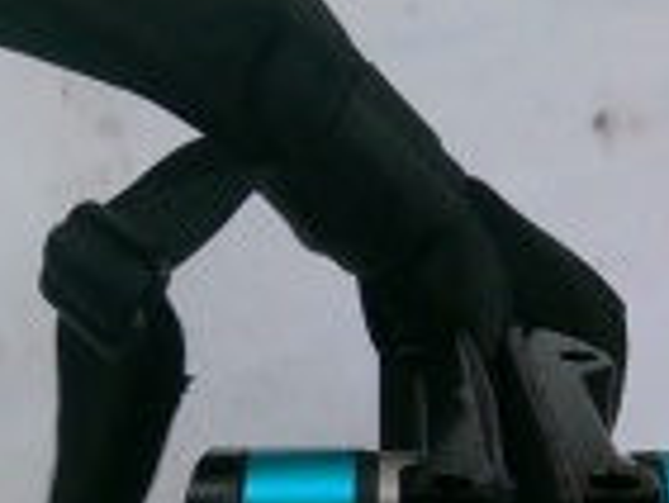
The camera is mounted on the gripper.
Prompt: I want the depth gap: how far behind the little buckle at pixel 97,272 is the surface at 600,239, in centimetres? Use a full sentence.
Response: How much farther the surface at 600,239 is than the little buckle at pixel 97,272 from the camera: 12.7 centimeters.

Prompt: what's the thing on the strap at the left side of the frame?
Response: a black plastic buckle

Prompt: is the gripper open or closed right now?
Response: The gripper looks nearly closed, with only a narrow gap between the fingers.

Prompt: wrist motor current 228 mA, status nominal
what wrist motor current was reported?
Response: 228 mA

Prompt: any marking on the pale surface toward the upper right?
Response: a small dark spot

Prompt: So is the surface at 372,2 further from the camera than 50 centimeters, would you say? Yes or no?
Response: No.

